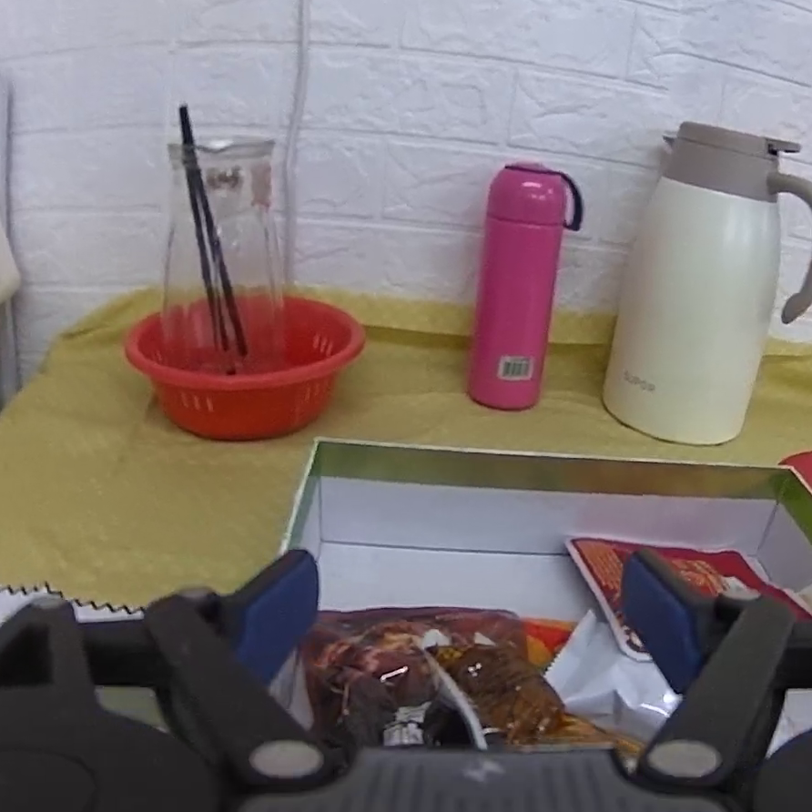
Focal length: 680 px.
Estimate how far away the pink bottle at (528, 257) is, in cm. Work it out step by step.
Physical size ≈ 20.2 cm
Endpoints: (512, 409), (539, 166)
Size in pixels = √((539 − 512)² + (409 − 166)²) = 244 px
Depth = focal length × physical size / size in pixels = 680 × 20.2 / 244 = 56.3 cm
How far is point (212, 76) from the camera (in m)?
0.501
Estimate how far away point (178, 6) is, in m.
0.468
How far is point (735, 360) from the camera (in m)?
0.530
